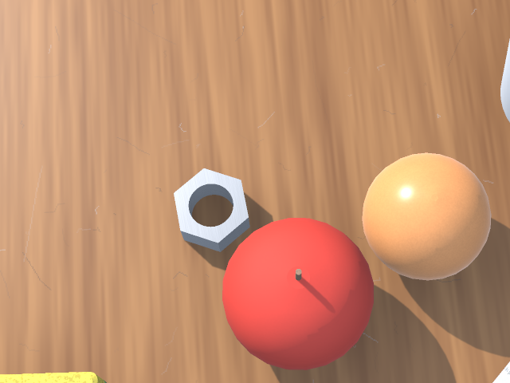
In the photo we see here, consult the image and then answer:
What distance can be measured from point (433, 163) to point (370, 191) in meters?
0.031

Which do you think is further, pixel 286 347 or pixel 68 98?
pixel 68 98

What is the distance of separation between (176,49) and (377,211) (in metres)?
0.144

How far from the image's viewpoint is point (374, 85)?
503 millimetres

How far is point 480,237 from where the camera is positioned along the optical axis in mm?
435

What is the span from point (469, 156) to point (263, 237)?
124mm

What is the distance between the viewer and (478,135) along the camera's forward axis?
0.493 meters

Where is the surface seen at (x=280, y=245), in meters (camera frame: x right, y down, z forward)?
(0.011, 0.022, 0.420)

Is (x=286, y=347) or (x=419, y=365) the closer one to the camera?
(x=286, y=347)

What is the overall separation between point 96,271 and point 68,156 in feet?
0.198

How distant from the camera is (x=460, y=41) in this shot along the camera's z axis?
50.8 centimetres

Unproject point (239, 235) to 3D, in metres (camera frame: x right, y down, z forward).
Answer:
(-0.007, 0.021, 0.481)

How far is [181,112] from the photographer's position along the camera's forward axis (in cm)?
50.2

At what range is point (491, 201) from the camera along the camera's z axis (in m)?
0.483

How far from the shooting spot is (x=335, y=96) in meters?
0.502

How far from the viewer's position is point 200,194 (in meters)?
0.481

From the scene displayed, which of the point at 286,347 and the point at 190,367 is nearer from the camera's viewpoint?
the point at 286,347

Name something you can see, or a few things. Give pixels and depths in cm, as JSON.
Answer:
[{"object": "ball", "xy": [426, 216], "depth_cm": 42.4}]
